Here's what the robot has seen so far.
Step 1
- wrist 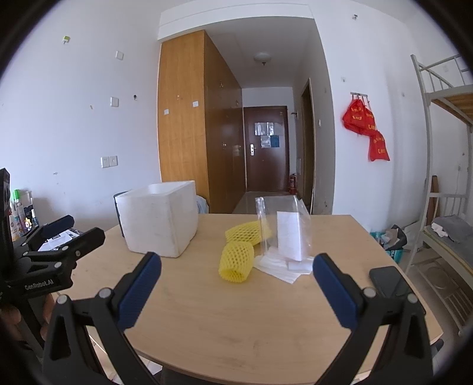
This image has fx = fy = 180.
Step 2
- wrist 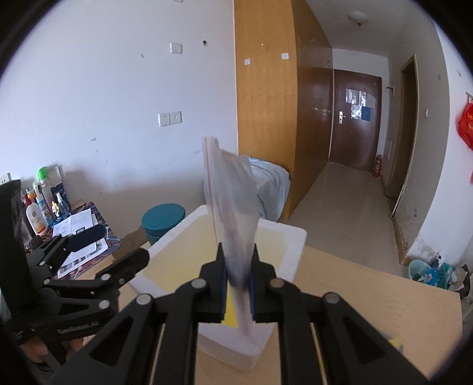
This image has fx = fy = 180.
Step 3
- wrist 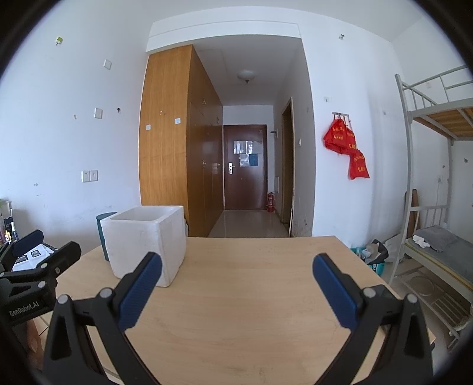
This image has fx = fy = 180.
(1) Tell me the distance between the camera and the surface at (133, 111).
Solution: 1.51 m.
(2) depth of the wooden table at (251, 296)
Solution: 0.34 m.
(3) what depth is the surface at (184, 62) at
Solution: 1.51 m.
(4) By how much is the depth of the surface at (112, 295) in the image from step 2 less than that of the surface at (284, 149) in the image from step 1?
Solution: 3.81 m.
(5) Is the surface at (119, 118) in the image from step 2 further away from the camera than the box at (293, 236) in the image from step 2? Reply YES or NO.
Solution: YES.
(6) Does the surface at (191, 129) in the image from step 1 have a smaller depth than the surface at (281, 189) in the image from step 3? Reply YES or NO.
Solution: YES.
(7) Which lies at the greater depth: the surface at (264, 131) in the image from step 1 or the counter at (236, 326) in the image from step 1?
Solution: The surface at (264, 131) in the image from step 1.
